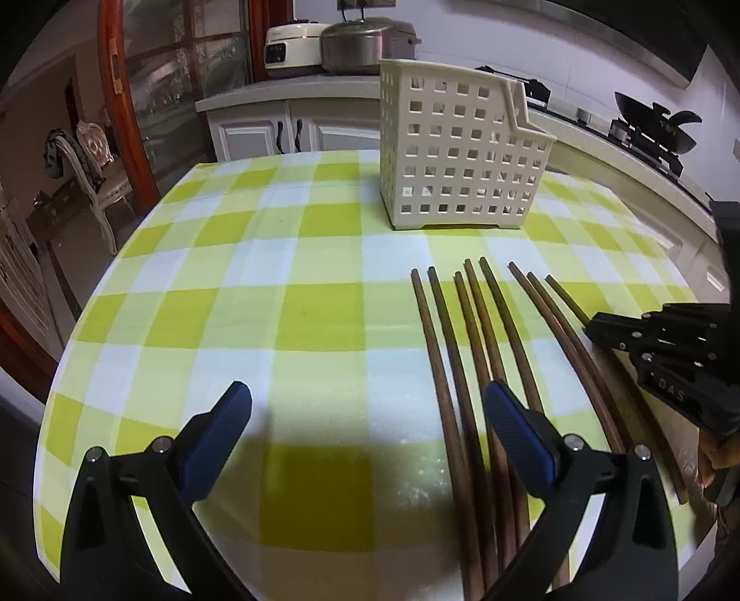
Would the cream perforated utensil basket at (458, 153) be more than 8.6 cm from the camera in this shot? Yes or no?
yes

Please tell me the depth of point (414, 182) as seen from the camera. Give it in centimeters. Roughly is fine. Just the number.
21

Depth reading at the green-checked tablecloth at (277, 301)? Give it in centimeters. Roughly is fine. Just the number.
20

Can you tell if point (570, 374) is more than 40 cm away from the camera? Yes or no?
no

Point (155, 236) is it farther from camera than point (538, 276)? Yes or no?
yes

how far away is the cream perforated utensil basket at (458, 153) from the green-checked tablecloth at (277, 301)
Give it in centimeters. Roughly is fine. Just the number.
18

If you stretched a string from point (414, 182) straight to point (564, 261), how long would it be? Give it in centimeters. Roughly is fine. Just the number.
17

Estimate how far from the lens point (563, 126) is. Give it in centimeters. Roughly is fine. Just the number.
36

